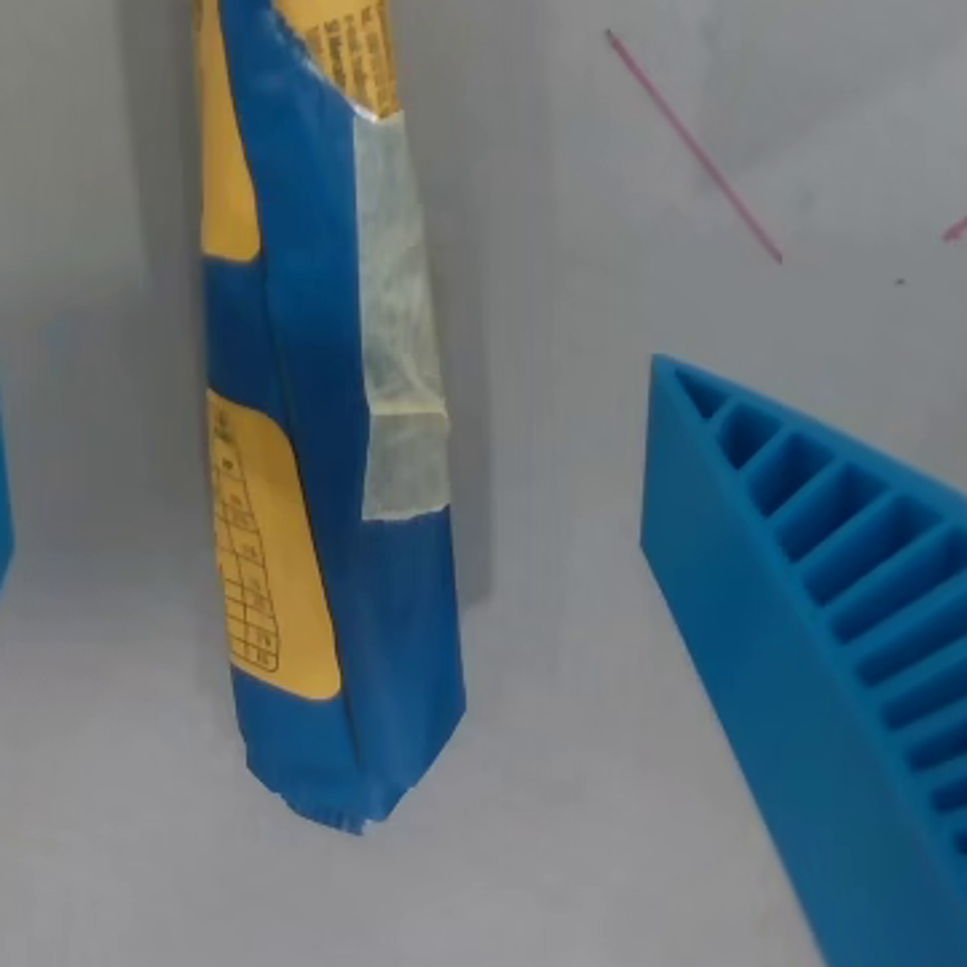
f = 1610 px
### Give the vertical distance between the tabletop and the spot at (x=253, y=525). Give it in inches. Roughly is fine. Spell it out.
one inch

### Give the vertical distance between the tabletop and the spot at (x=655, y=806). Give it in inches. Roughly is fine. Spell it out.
zero inches

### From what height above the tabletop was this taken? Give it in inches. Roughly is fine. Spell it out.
nine inches

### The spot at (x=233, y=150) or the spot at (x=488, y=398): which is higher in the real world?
the spot at (x=233, y=150)

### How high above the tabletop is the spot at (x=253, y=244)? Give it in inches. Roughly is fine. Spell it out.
one inch

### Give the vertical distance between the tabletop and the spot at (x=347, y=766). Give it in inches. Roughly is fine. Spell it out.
one inch

